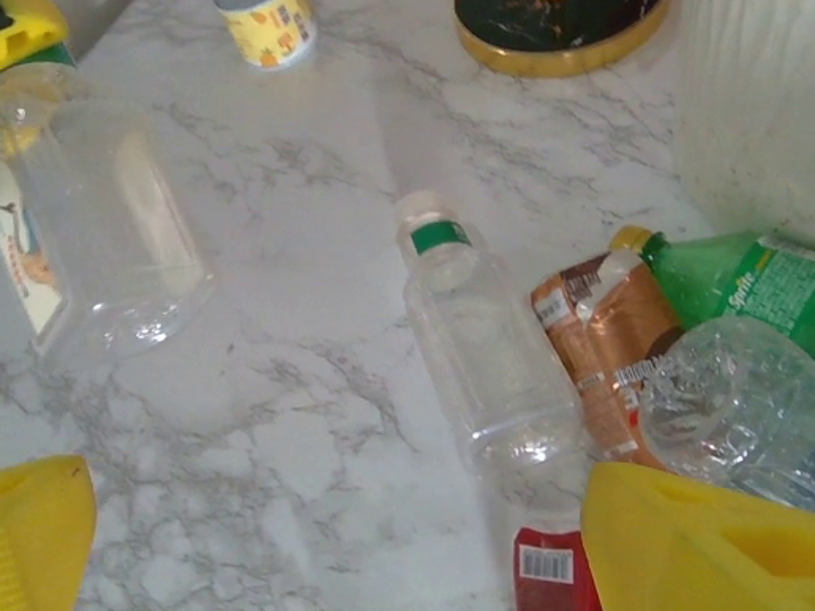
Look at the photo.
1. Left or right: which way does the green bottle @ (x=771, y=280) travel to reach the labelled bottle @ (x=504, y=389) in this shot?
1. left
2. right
1. left
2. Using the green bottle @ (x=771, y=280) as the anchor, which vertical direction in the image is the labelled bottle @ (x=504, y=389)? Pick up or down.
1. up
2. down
2. down
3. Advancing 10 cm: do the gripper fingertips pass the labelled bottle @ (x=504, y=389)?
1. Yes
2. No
2. No
